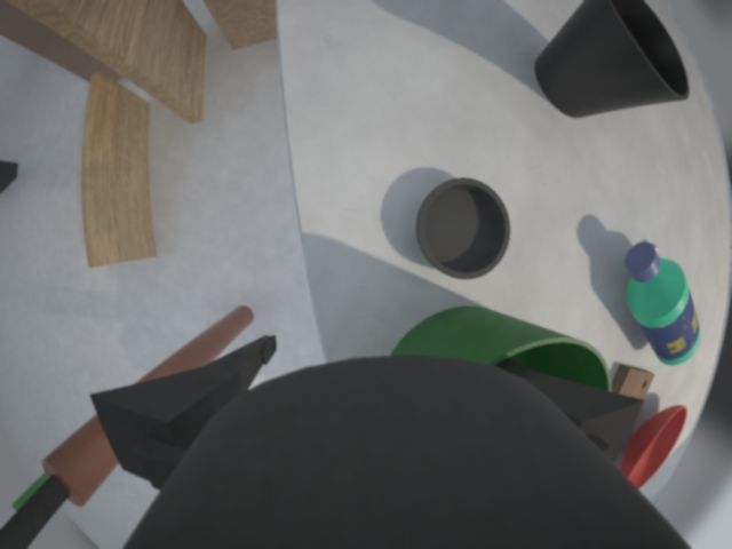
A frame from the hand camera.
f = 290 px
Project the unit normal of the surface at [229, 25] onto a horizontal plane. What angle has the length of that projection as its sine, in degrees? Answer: 90
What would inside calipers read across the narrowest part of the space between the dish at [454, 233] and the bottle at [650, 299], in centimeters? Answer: 12
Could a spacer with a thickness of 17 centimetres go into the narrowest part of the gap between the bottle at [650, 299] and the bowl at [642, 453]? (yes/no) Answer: no
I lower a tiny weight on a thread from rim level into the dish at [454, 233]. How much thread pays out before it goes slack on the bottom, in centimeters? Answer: 1
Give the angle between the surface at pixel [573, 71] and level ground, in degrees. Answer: 82
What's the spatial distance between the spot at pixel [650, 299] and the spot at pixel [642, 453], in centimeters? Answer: 21
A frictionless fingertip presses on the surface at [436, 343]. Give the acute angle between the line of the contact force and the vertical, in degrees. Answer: 85
